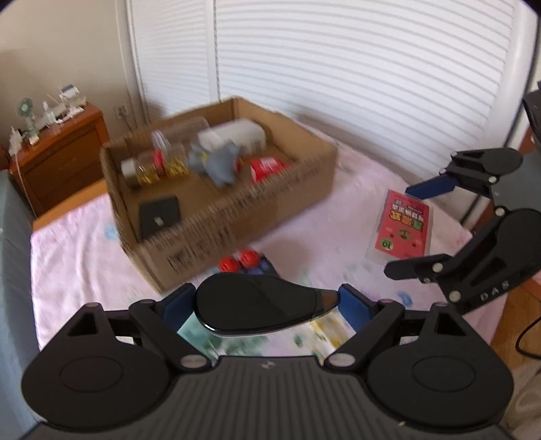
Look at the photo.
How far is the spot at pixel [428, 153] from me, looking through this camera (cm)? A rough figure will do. Approximately 43 cm.
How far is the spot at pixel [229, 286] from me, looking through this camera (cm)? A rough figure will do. Approximately 14 cm.
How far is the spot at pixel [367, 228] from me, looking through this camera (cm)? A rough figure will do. Approximately 30 cm.
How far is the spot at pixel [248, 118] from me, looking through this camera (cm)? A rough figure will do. Approximately 40 cm.
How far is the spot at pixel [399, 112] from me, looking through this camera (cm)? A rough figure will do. Approximately 42 cm.
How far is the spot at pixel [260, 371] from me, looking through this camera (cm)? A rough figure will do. Approximately 6 cm.
